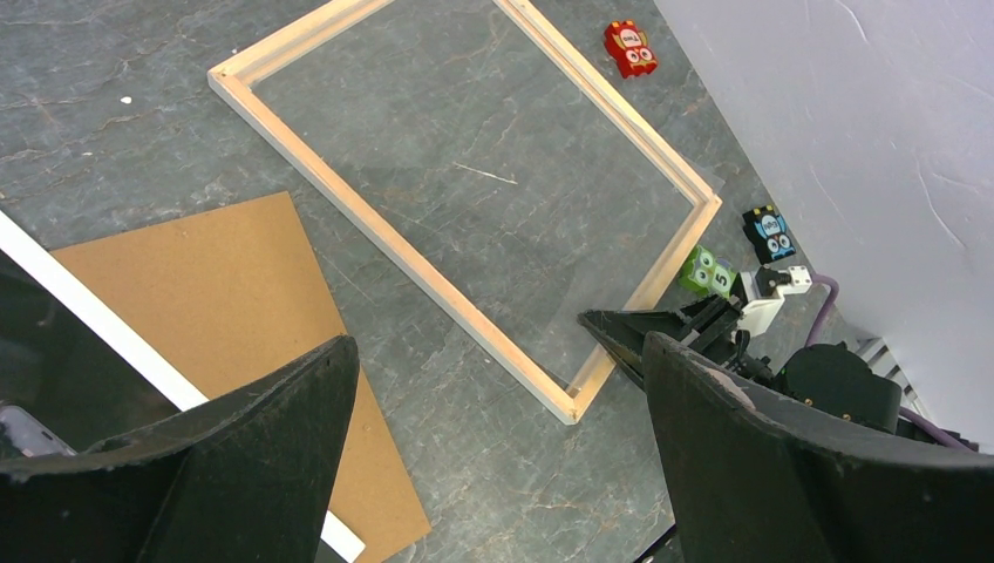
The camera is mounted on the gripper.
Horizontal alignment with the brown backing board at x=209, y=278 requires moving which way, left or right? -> left
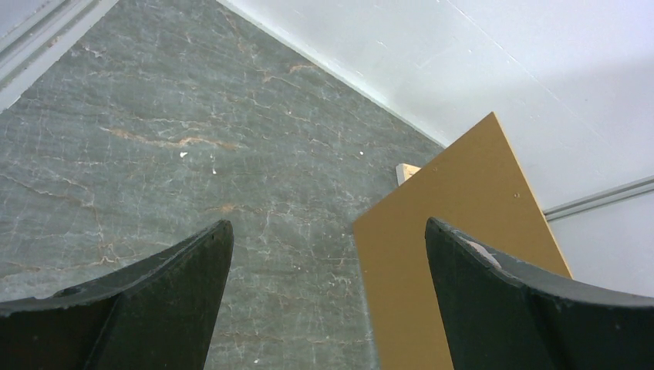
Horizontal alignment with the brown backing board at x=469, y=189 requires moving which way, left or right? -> right
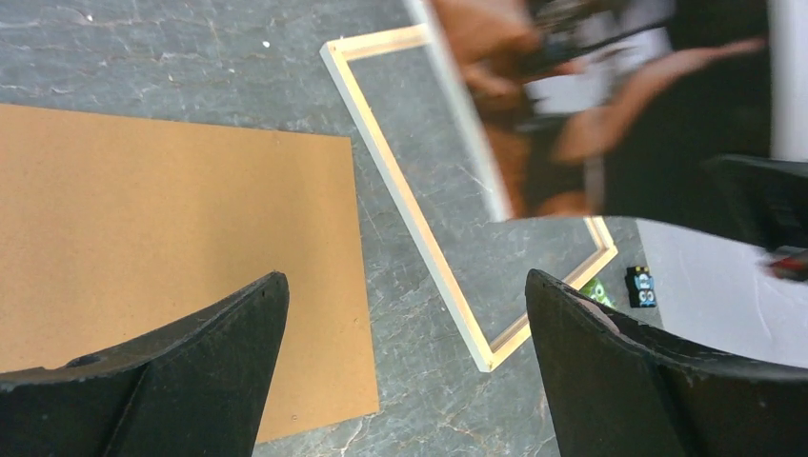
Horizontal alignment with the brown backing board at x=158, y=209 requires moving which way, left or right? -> left
